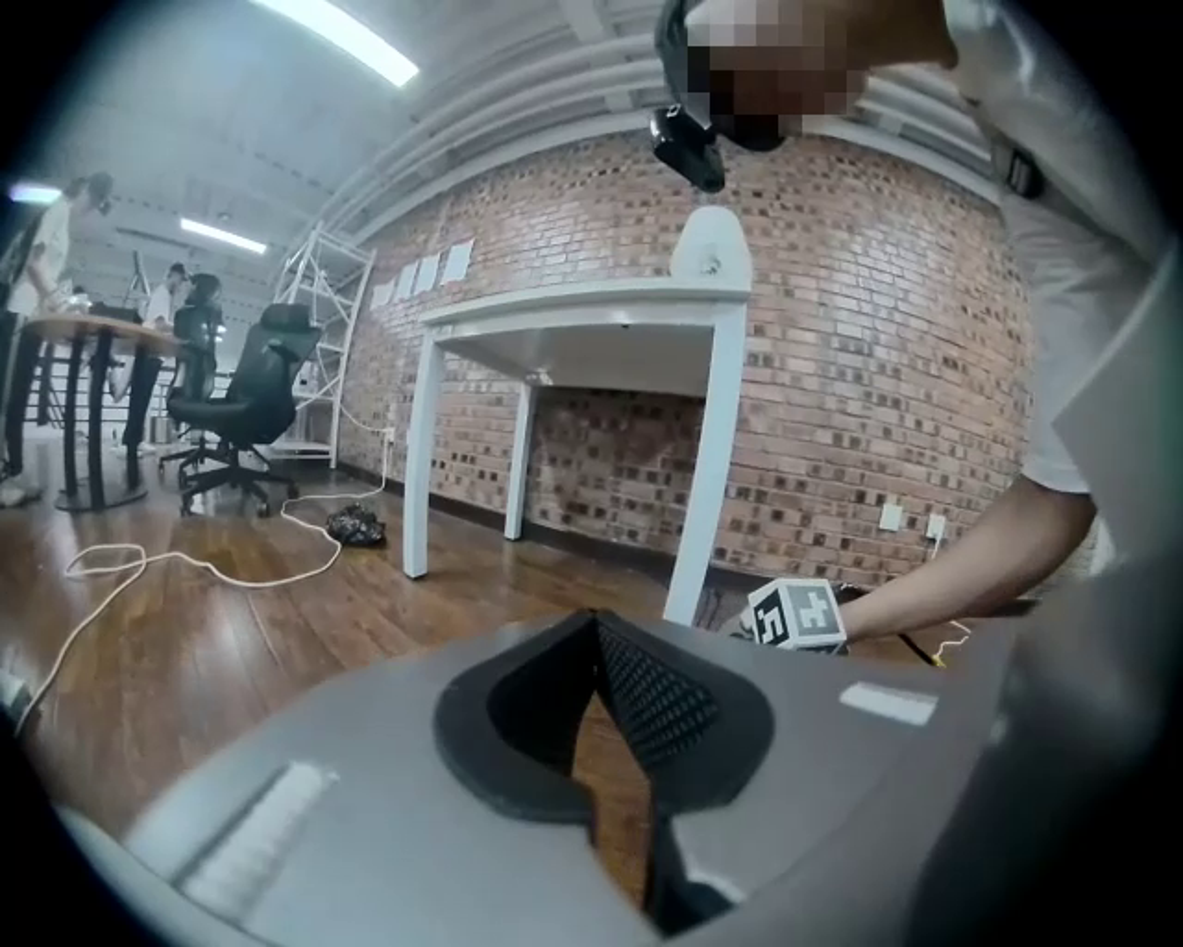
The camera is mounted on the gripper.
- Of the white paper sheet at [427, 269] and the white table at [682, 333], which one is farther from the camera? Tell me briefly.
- The white paper sheet, by depth.
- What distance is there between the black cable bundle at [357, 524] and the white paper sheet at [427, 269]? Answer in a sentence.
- It comes to 174.4 cm.
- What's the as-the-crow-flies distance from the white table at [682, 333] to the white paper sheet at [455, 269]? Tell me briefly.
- Roughly 169.3 cm in a straight line.
